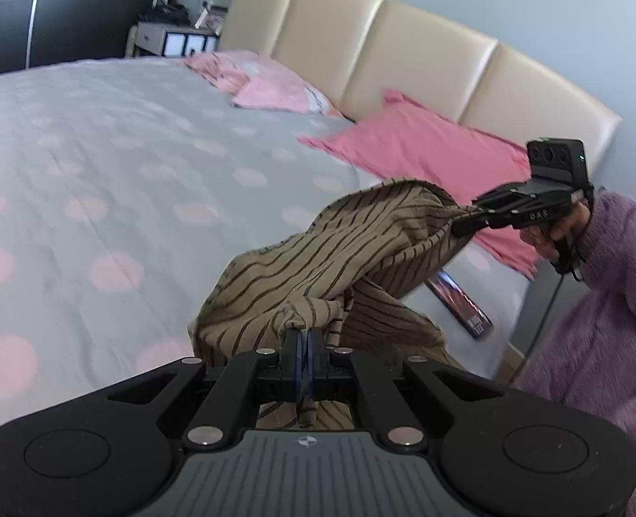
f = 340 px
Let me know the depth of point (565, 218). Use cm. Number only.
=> 33
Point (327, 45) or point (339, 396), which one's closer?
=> point (339, 396)
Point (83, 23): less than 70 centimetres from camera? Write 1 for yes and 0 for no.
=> 0
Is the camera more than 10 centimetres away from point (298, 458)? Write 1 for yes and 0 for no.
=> 0
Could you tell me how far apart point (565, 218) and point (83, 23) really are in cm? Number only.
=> 253
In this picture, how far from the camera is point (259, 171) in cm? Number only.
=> 68
